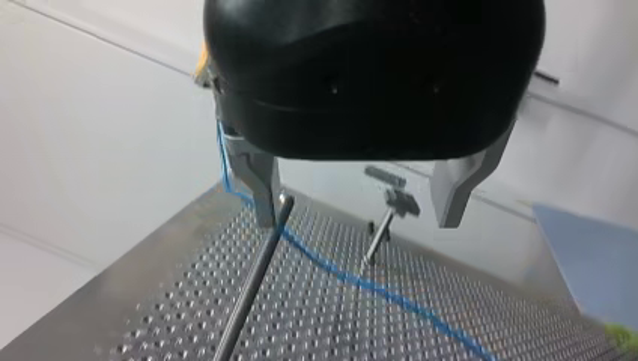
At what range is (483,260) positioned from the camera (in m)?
1.259

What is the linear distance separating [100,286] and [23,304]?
104.1 cm

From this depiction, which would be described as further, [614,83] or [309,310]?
[614,83]

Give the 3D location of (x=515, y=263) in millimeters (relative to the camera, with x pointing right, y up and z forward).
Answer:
(521, -188, 1250)

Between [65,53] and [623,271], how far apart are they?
1.501 meters

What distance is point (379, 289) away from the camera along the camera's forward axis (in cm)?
58.6

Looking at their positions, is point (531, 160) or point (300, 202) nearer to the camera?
point (300, 202)

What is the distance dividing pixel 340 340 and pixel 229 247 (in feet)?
0.562

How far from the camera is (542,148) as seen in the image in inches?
55.18

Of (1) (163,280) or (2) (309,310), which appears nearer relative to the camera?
(1) (163,280)

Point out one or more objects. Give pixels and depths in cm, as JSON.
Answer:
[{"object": "post", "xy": [249, 294], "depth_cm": 31.8}]

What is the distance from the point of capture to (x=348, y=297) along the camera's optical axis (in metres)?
0.538

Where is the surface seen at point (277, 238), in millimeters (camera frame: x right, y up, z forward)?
(-31, -29, 304)

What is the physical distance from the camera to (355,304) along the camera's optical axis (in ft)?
1.736

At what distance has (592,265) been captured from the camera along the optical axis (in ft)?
3.355

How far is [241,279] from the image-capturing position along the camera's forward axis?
485 mm

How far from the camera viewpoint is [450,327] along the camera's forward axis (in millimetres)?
571

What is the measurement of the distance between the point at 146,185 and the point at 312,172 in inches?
19.37
